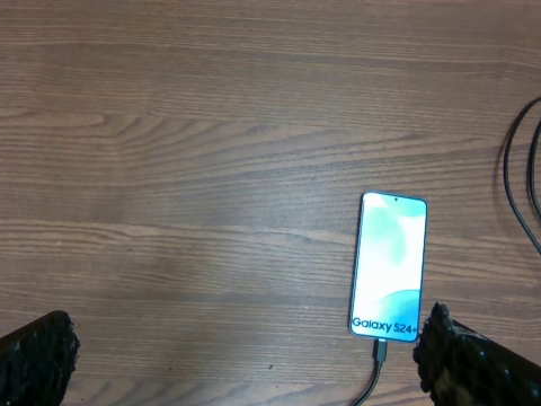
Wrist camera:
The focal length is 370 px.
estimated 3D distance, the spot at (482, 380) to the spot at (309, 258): 33.1cm
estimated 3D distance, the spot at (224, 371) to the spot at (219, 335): 3.7cm
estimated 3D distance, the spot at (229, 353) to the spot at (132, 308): 11.2cm
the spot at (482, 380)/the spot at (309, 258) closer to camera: the spot at (482, 380)
